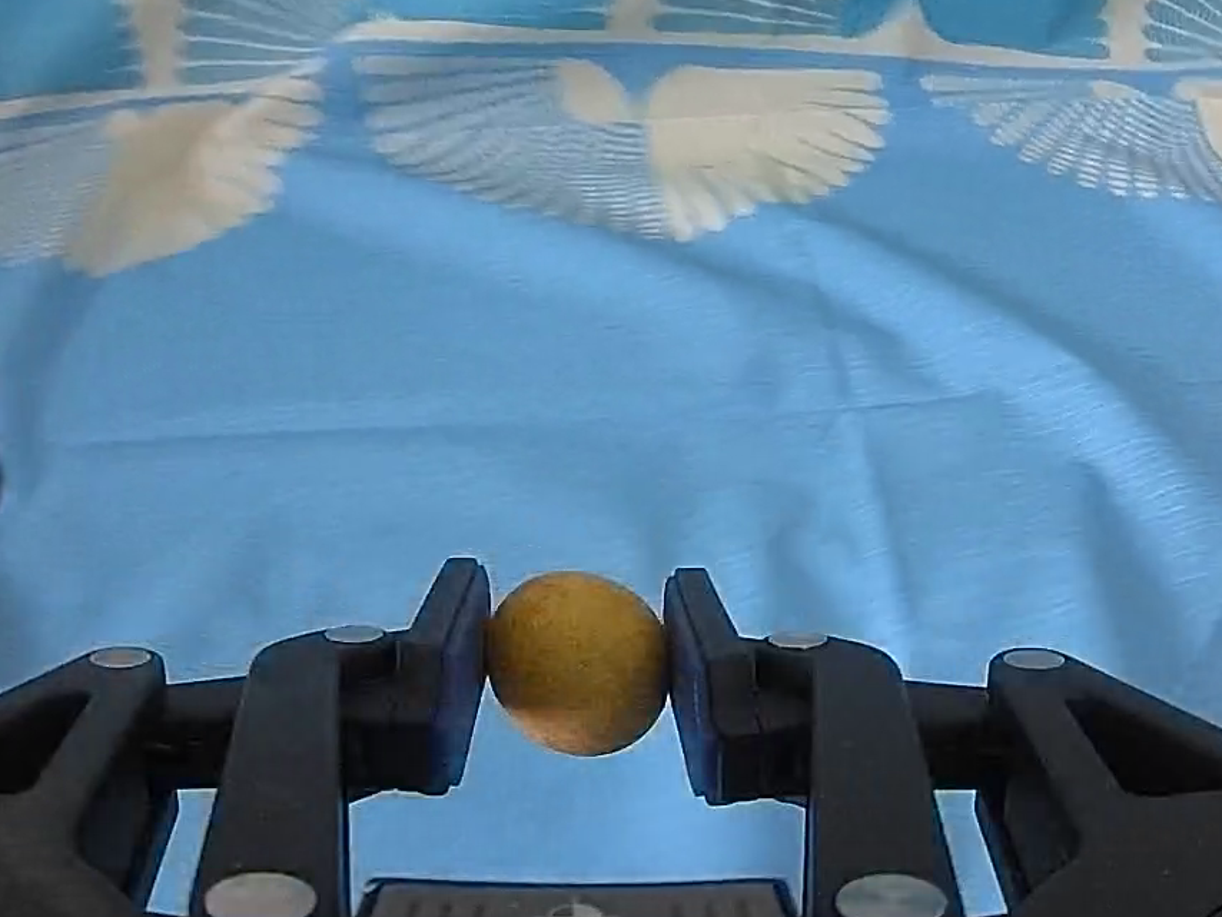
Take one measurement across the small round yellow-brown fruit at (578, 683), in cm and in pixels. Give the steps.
Actual size ≈ 2.2 cm
Edge pixels: (578, 571), (578, 756)
Size in the image = 756 - 571 = 185 px
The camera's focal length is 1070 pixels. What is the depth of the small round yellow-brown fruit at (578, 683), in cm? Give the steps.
Distance = focal length × actual size / size in the image = 1070 × 2.2 / 185 = 12.7 cm
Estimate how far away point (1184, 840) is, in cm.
5.8
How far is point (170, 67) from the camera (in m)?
0.585
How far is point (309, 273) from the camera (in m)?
0.460
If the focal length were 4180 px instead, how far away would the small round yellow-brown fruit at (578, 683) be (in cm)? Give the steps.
Distance = focal length × actual size / size in the image = 4180 × 2.2 / 185 = 49.7 cm
